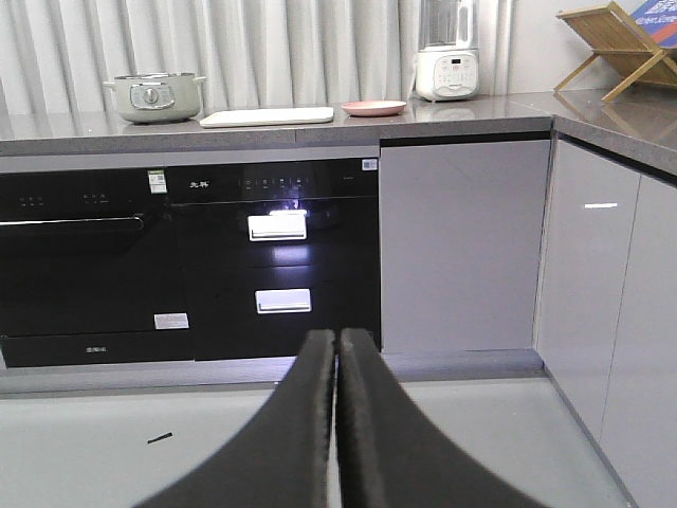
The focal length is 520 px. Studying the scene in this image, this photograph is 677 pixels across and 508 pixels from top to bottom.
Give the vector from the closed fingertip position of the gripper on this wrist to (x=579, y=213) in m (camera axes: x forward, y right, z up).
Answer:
(1.158, 0.583, 0.090)

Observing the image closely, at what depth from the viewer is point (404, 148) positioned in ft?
4.687

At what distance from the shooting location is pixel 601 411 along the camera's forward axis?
1.219 m

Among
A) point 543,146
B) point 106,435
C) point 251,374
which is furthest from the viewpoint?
point 251,374

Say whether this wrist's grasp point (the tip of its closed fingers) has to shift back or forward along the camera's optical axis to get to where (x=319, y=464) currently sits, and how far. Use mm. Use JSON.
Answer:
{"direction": "back", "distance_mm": 53}

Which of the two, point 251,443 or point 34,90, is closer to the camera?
point 251,443

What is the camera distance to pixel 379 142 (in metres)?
1.429

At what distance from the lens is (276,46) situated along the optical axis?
1.924 m

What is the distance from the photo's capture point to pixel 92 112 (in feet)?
6.410

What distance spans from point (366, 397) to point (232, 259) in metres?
1.499

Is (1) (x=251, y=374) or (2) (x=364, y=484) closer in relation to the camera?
(2) (x=364, y=484)

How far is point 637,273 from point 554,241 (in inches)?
16.44

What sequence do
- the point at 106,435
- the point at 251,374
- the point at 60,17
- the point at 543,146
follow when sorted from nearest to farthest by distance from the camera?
1. the point at 543,146
2. the point at 106,435
3. the point at 251,374
4. the point at 60,17

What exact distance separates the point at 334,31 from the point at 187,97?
0.648m

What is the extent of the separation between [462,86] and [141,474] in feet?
4.989

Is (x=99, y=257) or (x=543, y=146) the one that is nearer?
(x=543, y=146)

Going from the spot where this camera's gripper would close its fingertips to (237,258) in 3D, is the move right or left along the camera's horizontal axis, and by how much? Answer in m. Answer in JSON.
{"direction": "left", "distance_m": 0.297}

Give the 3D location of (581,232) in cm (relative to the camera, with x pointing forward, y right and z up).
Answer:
(127.7, 58.7, 1.4)

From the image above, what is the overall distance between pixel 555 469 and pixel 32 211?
1549mm

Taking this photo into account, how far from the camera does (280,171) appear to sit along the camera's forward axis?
1.456 m

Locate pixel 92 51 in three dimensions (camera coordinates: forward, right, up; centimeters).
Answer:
(197.4, -91.6, 69.8)

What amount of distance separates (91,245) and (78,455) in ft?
1.911

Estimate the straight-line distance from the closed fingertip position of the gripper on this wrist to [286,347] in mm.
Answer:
1583

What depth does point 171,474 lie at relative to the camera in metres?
1.373

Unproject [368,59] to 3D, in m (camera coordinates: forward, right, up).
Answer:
(1.971, 0.114, 0.668)

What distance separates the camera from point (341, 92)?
2.009 m

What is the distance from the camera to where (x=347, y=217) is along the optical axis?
1507 millimetres
